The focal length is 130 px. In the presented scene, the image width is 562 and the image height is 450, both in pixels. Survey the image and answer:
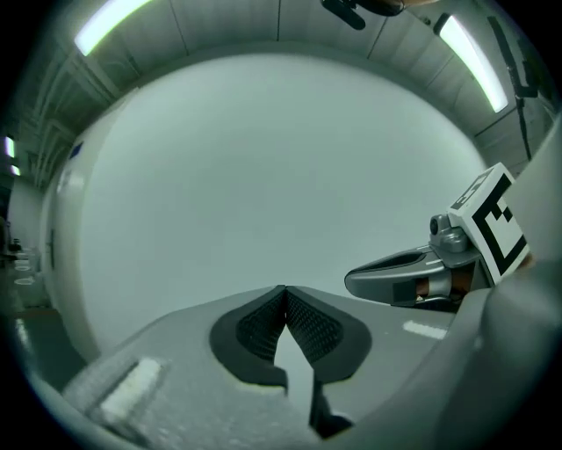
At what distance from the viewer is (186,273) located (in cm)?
27.4

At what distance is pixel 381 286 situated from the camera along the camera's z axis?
3.76 inches

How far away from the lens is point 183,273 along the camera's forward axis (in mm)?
274

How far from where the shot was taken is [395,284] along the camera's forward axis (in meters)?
0.09

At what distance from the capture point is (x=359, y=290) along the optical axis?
0.12 meters

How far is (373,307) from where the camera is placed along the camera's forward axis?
6.1 centimetres

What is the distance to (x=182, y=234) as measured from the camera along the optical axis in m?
0.27

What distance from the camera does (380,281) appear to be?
97 mm
